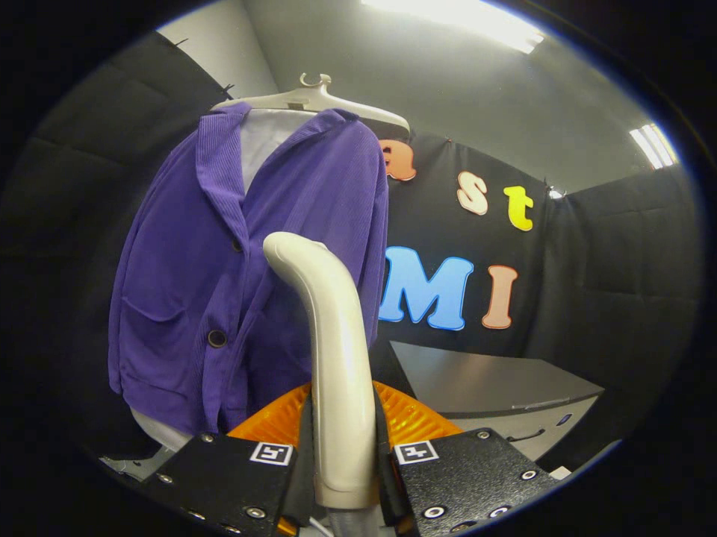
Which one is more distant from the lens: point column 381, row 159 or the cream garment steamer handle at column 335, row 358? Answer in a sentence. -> Of the pair point column 381, row 159 and the cream garment steamer handle at column 335, row 358, the one farther out is point column 381, row 159.
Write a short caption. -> A gripper holds a curved steamer-like tool up to a hanging jacket.
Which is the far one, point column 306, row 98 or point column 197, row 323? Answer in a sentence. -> Between point column 306, row 98 and point column 197, row 323, the more distant from the lens is point column 306, row 98.
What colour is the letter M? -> The letter M is blue.
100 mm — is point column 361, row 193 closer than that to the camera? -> No
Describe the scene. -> A gripper holds a cream, curved handle that looks like a garment steamer in front of a purple jacket on a pale hanger. Behind it, colourful letters are fixed to a black curtain, and a grey box-like object sits at the lower right. Bright ceiling lights shine overhead.
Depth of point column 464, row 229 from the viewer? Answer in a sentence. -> Point column 464, row 229 lies at roughly 907 mm from the camera.
